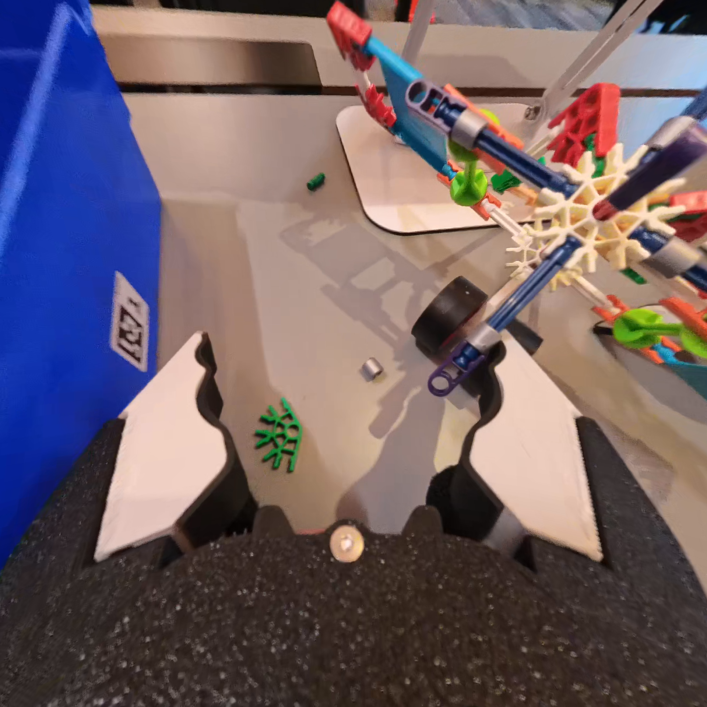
what depth is the blue bin at (65, 229) at
A rough figure will do.
About 0.10 metres.
The black wheel at (447, 313) vs the blue rod at (524, 285), which is nearer the lens?
The blue rod.
Find out if the small grey spacer at (372, 370) is farther than 0.4 metres from the camera
Reply YES or NO.
NO.
